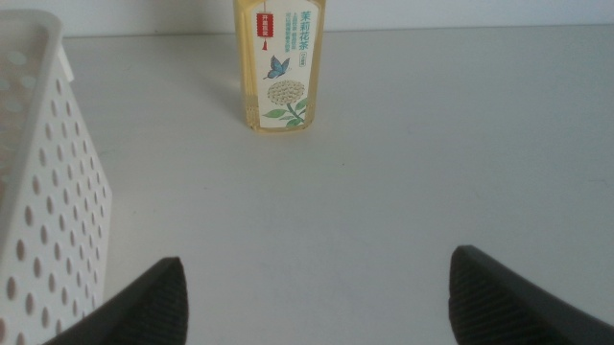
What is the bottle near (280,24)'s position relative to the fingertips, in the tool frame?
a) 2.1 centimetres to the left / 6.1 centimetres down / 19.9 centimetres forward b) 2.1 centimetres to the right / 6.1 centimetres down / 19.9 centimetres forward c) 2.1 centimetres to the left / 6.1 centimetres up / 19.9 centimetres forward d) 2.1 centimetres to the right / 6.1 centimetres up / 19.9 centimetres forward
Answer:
c
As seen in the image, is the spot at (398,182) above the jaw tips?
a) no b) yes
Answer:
b
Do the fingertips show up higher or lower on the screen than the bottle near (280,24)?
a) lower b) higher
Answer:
a
